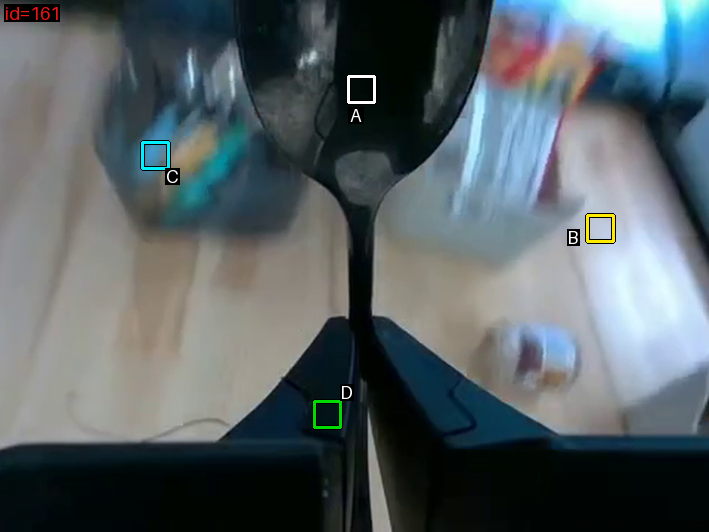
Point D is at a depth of six centimetres.
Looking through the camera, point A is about nine centimetres away.
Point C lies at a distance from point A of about twenty-nine centimetres.
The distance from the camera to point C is thirty-four centimetres.
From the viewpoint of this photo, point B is forty-five centimetres away.
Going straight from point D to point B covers forty-five centimetres.
